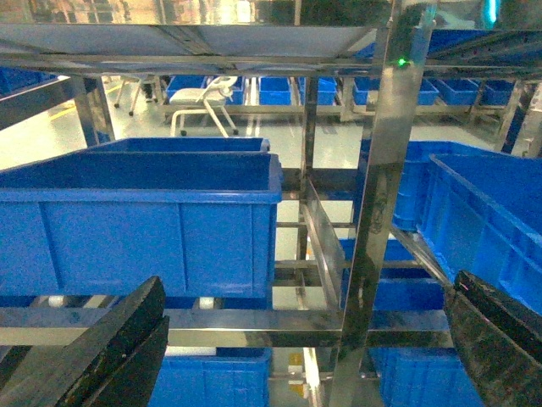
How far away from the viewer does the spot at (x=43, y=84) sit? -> 35.4 in.
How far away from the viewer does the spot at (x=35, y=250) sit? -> 19.1 in.
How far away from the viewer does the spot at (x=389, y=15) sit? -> 11.0 in.
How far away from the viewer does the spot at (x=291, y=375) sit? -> 40.1 in.
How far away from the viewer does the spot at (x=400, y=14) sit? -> 10.9 in.
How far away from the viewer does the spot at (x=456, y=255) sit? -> 22.1 in.
